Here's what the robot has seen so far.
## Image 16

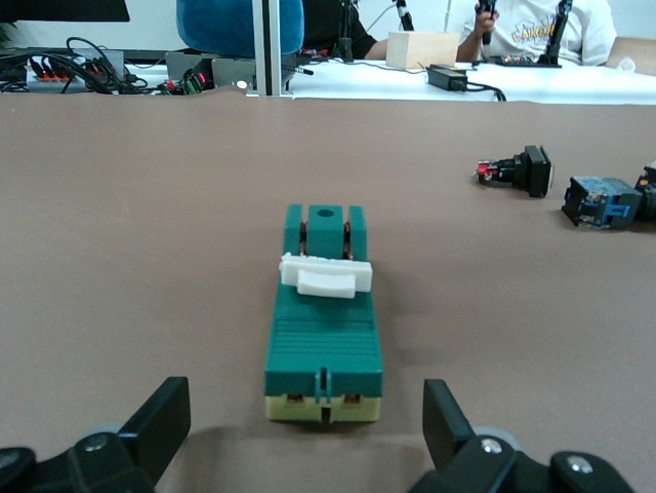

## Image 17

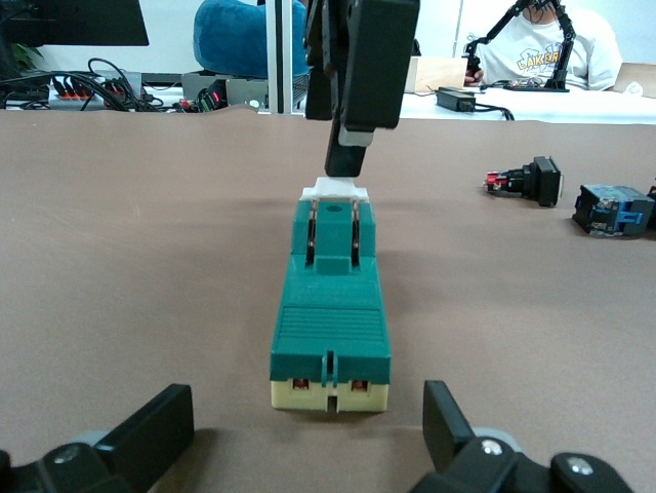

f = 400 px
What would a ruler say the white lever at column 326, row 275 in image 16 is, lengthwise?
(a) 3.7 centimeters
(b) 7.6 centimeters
a
